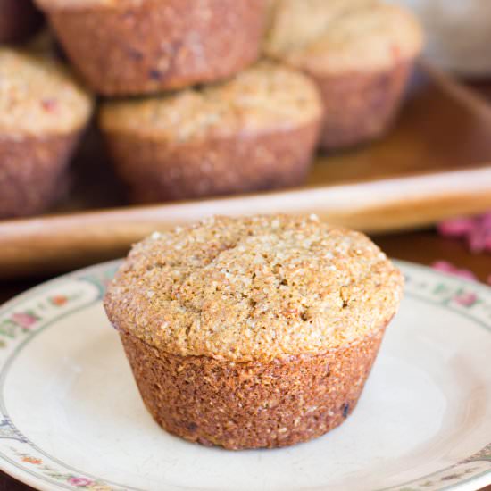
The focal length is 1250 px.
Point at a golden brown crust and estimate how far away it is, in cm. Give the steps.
Location: (254, 288)
Endpoints: (107, 294), (402, 283)
Span in the image = √((402 - 107)² + (294 - 283)²) = 295 px
Actual span ≈ 7.2 cm
Distance = focal length × actual span / span in the image = 1250 × 7.2 / 295 = 30.5 cm
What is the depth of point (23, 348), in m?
0.339
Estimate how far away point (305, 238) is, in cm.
32.2
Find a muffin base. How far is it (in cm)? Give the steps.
Location: (252, 393)
Endpoints: (141, 395), (361, 391)
Span in the image = √((361 - 141)² + (395 - 391)²) = 220 px
Actual span ≈ 5.4 cm
Distance = focal length × actual span / span in the image = 1250 × 5.4 / 220 = 30.7 cm
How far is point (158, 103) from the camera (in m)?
0.447
